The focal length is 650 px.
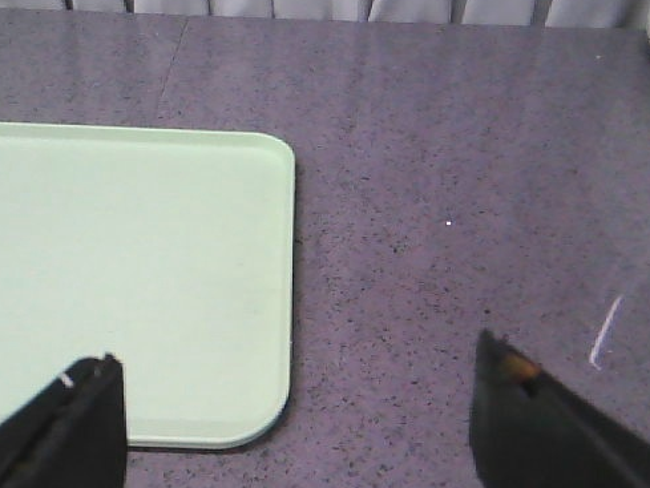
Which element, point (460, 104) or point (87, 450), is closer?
point (87, 450)

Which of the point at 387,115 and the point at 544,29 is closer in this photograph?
the point at 387,115

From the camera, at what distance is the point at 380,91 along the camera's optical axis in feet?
1.924

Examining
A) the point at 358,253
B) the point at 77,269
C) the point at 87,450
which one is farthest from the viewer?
the point at 358,253

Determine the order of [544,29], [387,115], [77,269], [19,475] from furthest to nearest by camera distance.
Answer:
[544,29] → [387,115] → [77,269] → [19,475]

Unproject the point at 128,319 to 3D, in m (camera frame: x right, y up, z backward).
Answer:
(-0.113, -0.044, -0.372)

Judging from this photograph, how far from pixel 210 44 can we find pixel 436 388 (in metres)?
0.429

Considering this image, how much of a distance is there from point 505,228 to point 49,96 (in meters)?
0.388

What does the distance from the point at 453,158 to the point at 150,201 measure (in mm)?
234

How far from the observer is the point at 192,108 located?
54.8 centimetres

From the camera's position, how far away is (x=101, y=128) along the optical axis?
49.4 cm

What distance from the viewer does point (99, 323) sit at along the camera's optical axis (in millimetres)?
368

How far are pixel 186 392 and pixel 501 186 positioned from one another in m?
0.279

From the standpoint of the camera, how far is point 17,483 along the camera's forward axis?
7.5 cm

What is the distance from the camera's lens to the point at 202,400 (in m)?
0.337

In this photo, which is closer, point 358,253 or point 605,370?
point 605,370

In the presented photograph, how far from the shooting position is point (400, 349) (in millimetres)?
374

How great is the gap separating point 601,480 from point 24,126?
1.648 ft

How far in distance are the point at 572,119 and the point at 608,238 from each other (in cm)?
15.3

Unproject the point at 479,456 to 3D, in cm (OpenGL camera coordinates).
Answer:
(2.6, -3.6, -11.6)

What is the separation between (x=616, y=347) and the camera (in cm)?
38.5

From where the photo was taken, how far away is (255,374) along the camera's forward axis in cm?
35.0

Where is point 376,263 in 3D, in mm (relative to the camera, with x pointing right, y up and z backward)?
(33, -13, -422)
